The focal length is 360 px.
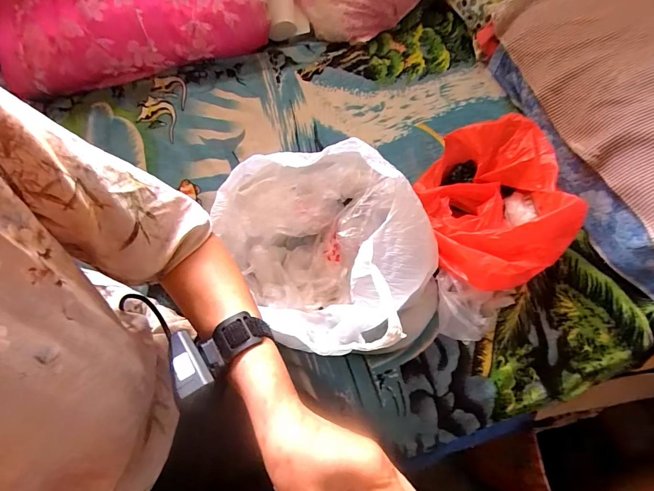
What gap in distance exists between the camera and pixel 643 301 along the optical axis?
0.596m

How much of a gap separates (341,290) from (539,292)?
340mm

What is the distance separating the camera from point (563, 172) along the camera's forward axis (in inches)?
26.57

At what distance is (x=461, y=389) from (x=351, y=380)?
0.565 feet

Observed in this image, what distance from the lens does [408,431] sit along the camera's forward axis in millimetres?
567

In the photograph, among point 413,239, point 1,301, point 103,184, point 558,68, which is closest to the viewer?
point 1,301

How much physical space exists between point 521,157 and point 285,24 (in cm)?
61.3

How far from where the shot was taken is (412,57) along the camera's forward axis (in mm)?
826

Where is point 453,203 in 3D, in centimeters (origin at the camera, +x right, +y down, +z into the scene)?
(22.9, -7.6, 64.9)

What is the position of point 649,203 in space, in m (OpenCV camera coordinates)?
(0.515, -0.067, 0.575)

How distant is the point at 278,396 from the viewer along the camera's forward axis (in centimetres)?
29.3

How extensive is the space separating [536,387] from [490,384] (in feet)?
0.240

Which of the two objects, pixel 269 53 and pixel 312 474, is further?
pixel 269 53

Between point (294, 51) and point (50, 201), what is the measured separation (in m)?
0.748

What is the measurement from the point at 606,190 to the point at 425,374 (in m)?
0.460

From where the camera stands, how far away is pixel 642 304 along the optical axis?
59.7 cm

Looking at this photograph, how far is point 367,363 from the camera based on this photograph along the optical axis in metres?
0.579

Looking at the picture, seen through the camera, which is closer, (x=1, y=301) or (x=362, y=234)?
(x=1, y=301)

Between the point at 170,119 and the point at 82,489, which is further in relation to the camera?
the point at 170,119

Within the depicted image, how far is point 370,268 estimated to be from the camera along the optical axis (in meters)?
0.455

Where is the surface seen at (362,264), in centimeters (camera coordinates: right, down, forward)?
(4.5, 2.4, 46.3)

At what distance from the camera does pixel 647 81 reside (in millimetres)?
605

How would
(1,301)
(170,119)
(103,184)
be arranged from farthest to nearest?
1. (170,119)
2. (103,184)
3. (1,301)
